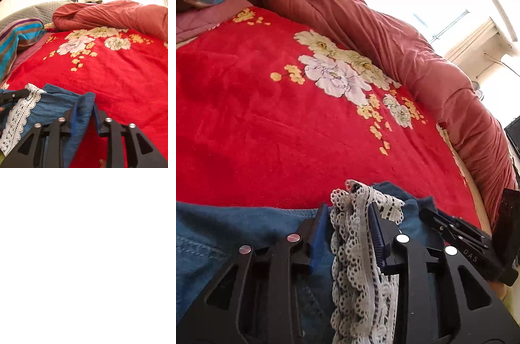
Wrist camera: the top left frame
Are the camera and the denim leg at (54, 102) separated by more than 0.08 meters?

Yes

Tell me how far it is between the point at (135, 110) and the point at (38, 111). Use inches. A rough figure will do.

6 inches

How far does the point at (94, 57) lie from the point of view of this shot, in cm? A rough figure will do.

21 centimeters

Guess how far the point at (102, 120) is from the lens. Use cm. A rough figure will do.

7 centimeters

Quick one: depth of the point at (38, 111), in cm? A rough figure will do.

12 centimeters

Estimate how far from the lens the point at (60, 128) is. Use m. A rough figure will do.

0.06 meters

